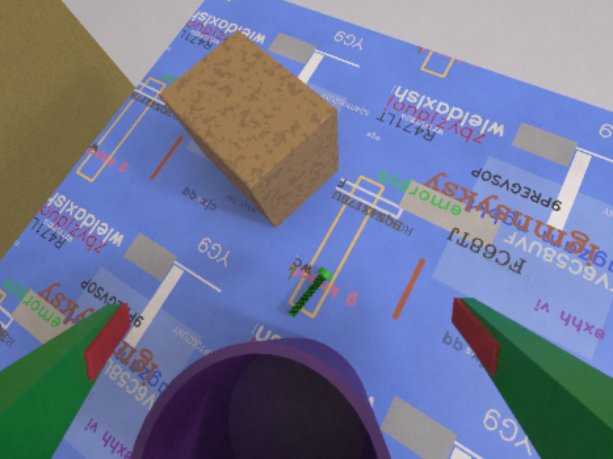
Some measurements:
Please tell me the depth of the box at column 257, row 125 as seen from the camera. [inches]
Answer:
6 inches from the camera.
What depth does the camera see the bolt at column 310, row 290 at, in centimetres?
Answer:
Maybe 19 centimetres.
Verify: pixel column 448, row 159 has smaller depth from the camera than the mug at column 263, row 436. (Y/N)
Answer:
N.
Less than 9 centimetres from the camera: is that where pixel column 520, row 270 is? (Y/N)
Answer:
N.
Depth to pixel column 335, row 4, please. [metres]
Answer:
Around 1.14 metres.
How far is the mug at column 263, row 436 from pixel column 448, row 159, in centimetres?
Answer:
Roughly 17 centimetres.
